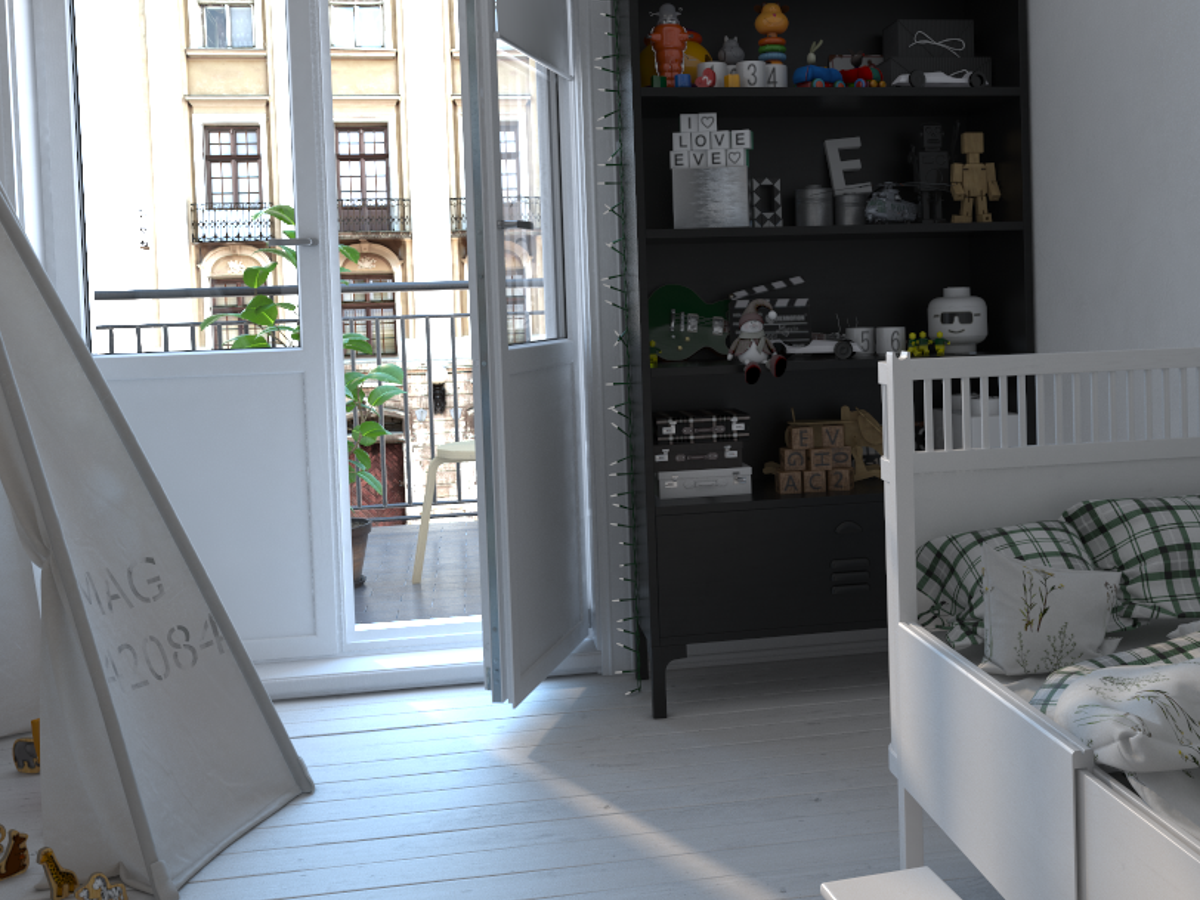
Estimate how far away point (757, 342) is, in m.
2.83
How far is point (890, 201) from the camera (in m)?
3.04
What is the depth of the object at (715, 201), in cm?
297.2
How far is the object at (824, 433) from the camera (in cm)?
316.9
